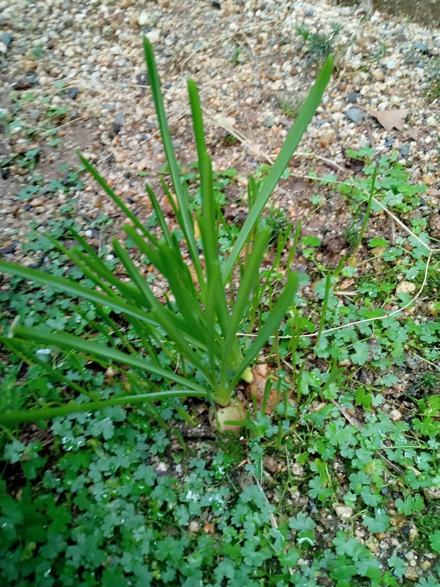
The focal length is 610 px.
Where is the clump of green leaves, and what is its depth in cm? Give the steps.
Location: (318, 43)
Endpoints: (306, 62), (335, 24)
Apparent size = sqrt((335 - 306)^2 + (62 - 24)^2) = 48 px
Physical size: about 6.0 cm
Distance from the camera = focal length * physical size / apparent size = 610 * 6.0 / 48 = 76.2 cm
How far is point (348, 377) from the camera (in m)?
0.564
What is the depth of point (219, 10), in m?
0.824
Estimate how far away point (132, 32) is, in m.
0.821
